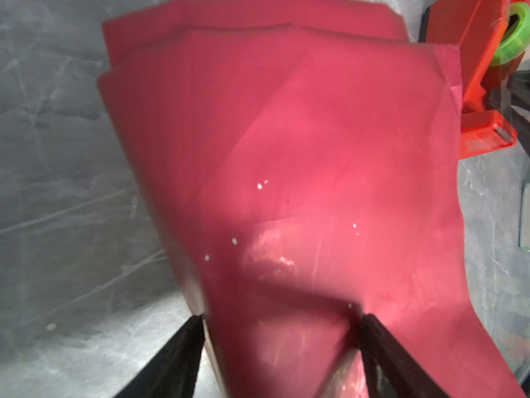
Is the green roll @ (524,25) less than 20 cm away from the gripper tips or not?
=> nope
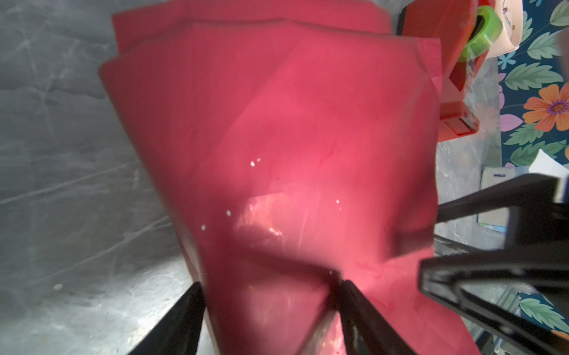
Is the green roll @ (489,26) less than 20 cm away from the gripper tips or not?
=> nope
